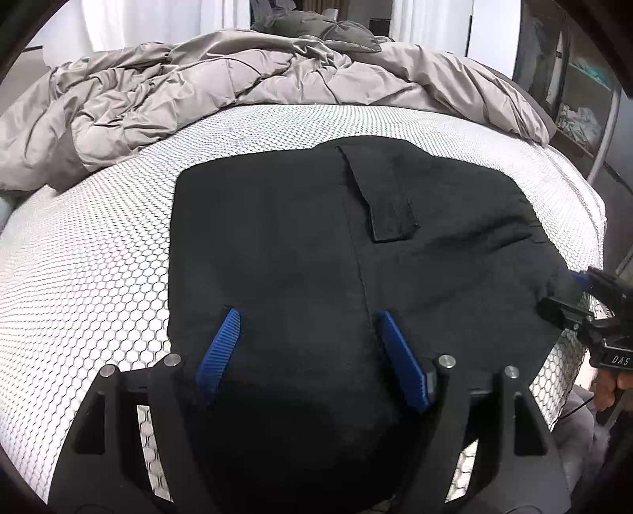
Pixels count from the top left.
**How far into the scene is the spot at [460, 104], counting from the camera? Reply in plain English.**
The scene depth at the spot at [460, 104] is 55.2 centimetres.

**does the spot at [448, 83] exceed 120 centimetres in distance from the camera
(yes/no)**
No.

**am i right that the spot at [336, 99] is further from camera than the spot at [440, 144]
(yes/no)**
Yes.

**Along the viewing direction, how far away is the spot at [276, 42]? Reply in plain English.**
The camera sees the spot at [276, 42] at a depth of 50.8 centimetres.

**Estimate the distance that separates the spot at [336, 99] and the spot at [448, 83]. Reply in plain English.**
The vector from the spot at [336, 99] to the spot at [448, 83] has a length of 36.5 centimetres.

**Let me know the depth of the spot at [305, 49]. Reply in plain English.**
The estimated depth of the spot at [305, 49] from the camera is 53.7 centimetres.

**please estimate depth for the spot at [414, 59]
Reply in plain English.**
The spot at [414, 59] appears at a camera distance of 51.7 centimetres.

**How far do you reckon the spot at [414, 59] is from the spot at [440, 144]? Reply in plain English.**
The spot at [414, 59] and the spot at [440, 144] are 34.6 centimetres apart.

